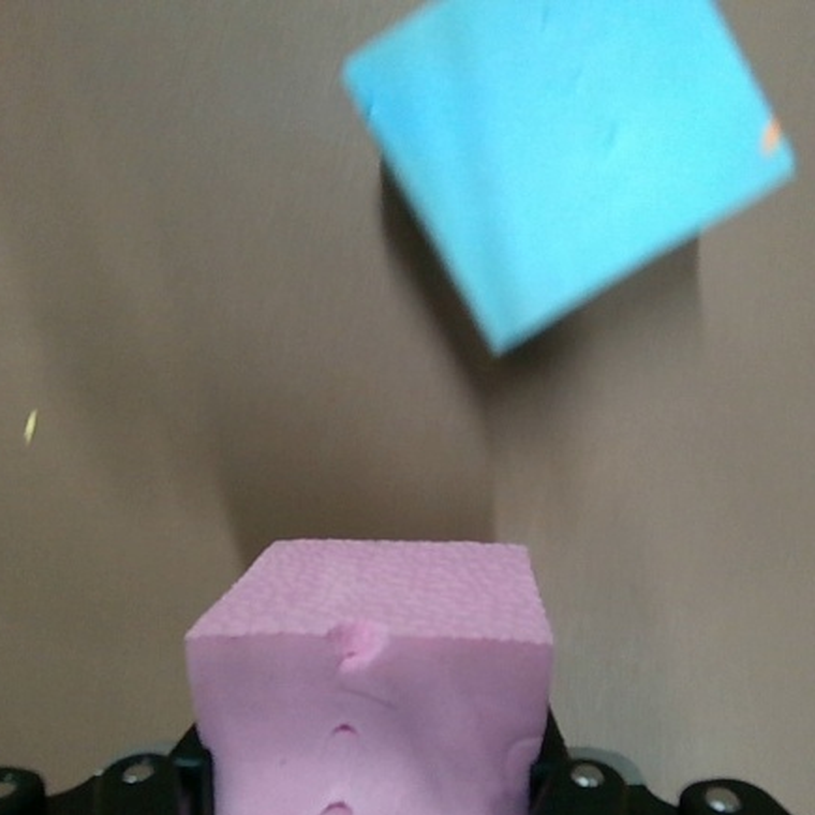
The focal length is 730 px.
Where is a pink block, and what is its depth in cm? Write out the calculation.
Position in the image: (370, 675)
Endpoints: (197, 719), (544, 719)
Size in pixels = 544 - 197 = 347 px
True size: about 5.6 cm
Depth = focal length * true size / size in pixels = 730 * 5.6 / 347 = 11.8 cm
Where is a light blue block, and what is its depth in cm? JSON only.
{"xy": [564, 139], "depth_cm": 12.8}
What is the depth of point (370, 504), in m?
0.200
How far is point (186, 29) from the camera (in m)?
0.184
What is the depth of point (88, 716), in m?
0.214
